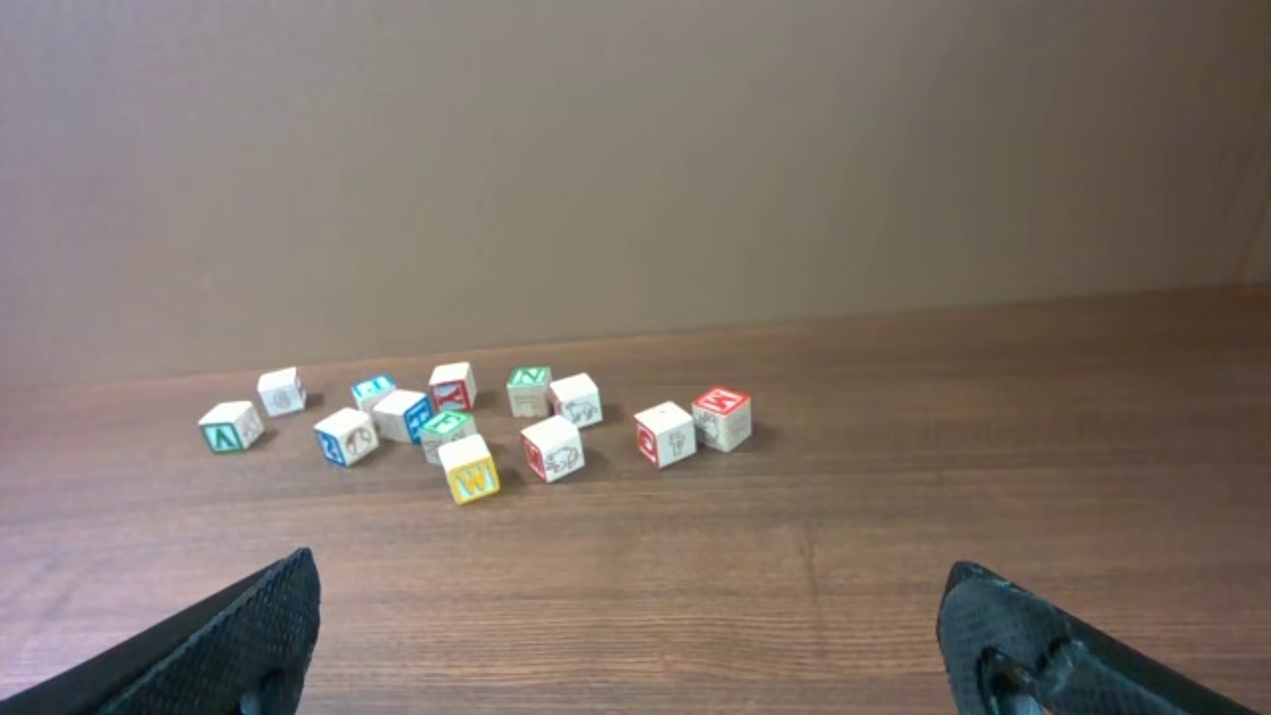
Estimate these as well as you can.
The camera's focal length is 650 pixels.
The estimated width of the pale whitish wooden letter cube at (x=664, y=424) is 4 cm.
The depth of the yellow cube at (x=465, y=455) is 42 cm.
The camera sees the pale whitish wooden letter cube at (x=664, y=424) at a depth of 43 cm.
